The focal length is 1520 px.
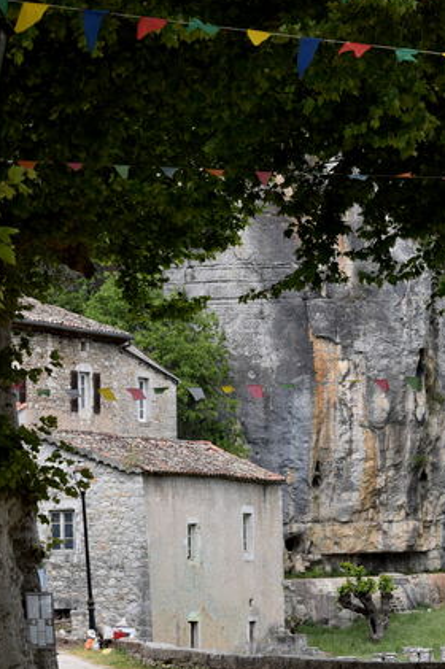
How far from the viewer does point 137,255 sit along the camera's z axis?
18.0 m

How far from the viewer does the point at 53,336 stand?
153ft

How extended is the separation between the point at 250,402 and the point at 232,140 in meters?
44.2

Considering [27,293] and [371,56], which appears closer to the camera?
[371,56]

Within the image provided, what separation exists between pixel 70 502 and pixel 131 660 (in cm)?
1058

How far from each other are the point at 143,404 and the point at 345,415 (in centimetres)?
966

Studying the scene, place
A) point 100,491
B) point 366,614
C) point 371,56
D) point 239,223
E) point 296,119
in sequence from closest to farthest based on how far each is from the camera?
point 371,56 < point 296,119 < point 239,223 < point 100,491 < point 366,614

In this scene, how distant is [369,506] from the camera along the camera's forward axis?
58.5 metres

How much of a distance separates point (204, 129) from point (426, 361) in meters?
45.3

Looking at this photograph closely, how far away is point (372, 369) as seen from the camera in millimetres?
57703

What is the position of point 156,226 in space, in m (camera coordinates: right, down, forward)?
(-0.75, -1.22, 17.31)

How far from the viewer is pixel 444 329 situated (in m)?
59.2

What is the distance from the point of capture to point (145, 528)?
4090cm

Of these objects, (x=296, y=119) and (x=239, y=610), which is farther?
(x=239, y=610)

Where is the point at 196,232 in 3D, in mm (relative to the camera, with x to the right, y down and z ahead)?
(-307, -1188, 17885)

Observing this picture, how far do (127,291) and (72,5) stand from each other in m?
8.94

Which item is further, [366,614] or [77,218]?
[366,614]

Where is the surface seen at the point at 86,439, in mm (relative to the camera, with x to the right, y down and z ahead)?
(-3716, 2867, 41614)

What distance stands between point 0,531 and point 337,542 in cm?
4710

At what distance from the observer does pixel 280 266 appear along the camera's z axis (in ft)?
189

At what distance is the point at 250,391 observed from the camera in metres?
58.2

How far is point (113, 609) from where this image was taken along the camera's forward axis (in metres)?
40.5

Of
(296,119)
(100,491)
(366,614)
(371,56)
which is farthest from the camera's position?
(366,614)
